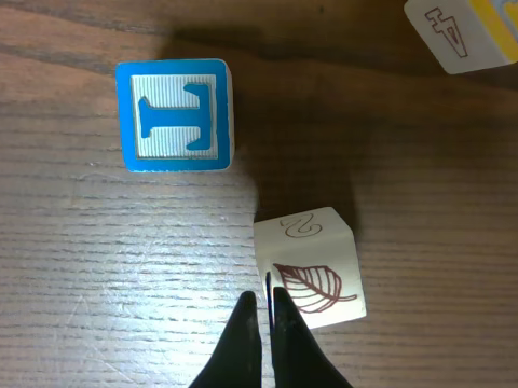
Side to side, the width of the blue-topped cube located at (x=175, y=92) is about 3 cm.
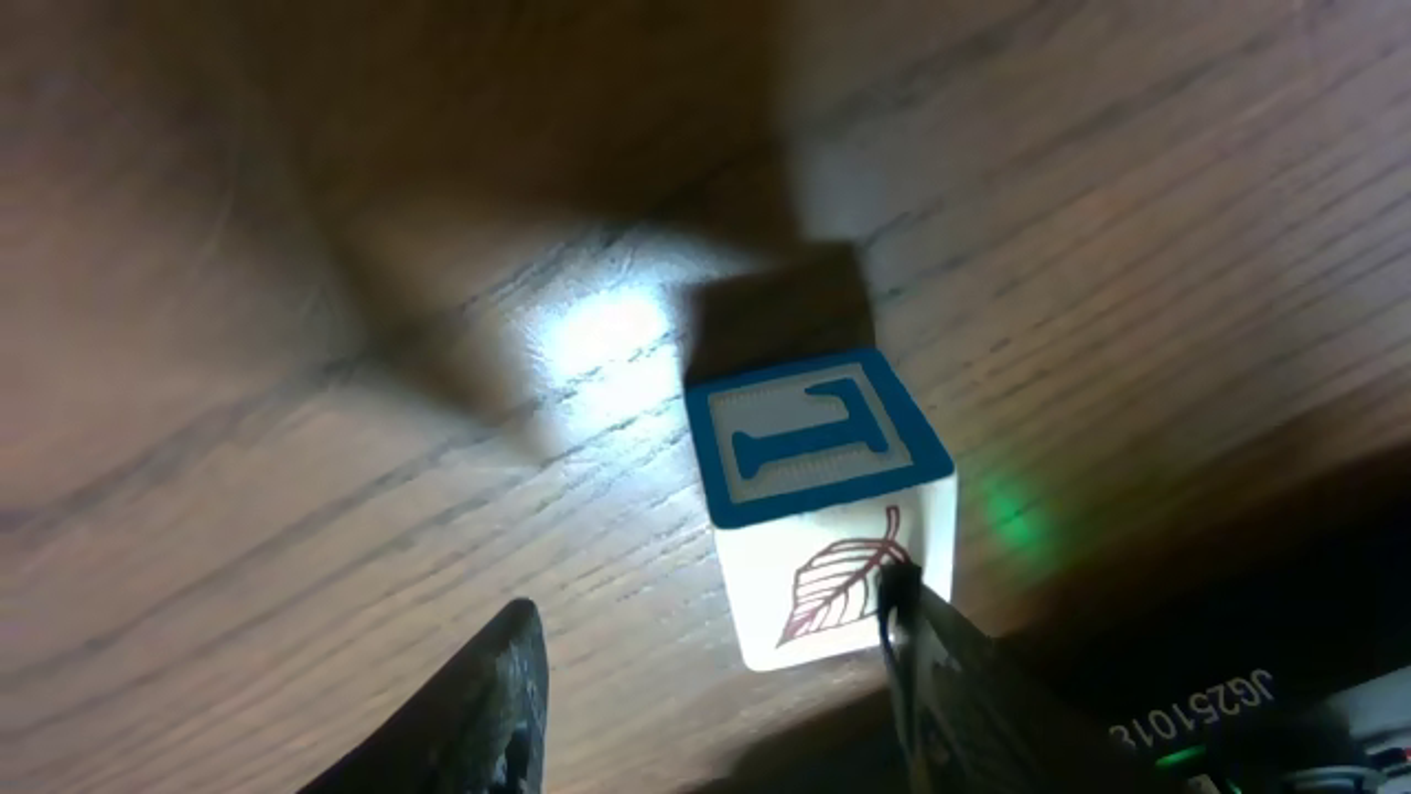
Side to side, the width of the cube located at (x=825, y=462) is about 3 cm.
